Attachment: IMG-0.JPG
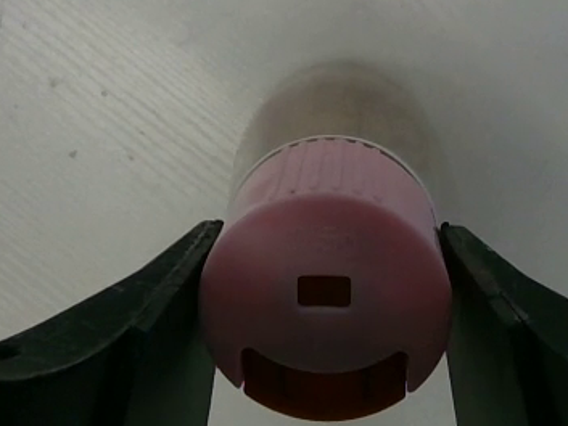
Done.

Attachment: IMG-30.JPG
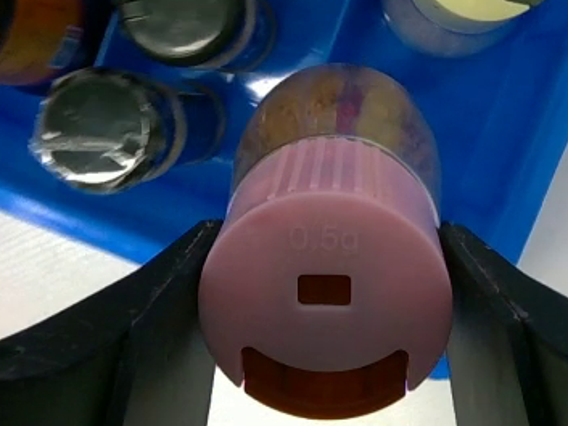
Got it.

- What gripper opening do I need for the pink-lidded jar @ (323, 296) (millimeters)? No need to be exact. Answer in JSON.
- {"answer_mm": 38}
